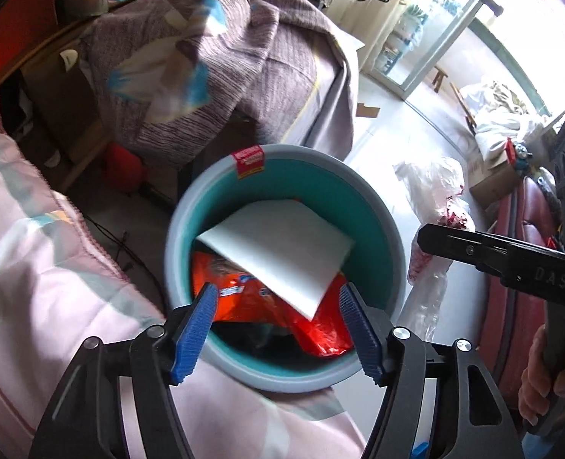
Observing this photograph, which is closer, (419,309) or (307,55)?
(419,309)

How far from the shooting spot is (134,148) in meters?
0.188

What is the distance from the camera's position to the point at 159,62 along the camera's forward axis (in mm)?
166

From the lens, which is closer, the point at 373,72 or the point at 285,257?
the point at 285,257

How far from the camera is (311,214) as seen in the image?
298 mm

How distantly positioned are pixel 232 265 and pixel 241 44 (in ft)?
0.759

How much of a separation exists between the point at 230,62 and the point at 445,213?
0.713ft

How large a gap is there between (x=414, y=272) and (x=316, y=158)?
157 millimetres

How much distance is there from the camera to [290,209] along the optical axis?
294mm

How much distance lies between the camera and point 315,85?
0.888 ft

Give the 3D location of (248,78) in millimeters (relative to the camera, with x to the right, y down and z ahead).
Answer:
(-31, -143, 187)

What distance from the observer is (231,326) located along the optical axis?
22.6 centimetres

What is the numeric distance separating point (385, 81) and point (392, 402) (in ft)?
5.663

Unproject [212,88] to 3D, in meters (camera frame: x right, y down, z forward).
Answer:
(-0.062, -0.127, 0.175)

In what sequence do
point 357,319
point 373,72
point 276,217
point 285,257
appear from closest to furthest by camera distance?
point 357,319
point 285,257
point 276,217
point 373,72

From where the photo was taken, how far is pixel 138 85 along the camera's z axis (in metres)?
0.169

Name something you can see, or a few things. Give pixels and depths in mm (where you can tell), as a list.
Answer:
- pink quilt (55, 267)
- orange-red snack wrapper (238, 293): 198 mm
- white sheet (280, 251): 251 mm
- round teal bin (371, 225): 259 mm

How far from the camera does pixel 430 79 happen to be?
5.575 ft
